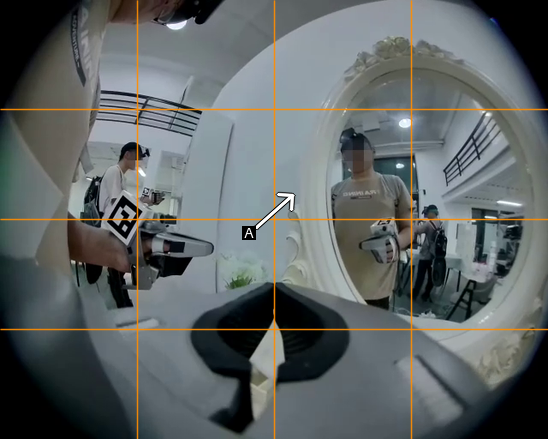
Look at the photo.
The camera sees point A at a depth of 0.387 m.
